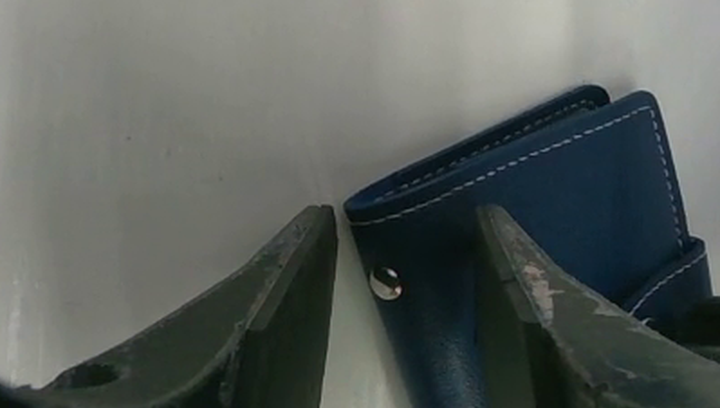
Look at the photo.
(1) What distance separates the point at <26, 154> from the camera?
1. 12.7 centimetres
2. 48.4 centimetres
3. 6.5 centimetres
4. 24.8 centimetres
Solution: 1
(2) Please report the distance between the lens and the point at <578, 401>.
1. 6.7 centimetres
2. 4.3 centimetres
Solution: 1
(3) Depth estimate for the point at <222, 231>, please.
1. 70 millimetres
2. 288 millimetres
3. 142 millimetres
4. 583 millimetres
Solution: 3
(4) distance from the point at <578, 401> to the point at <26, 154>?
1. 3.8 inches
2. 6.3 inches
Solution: 1
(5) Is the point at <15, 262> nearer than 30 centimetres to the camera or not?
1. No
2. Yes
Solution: 2
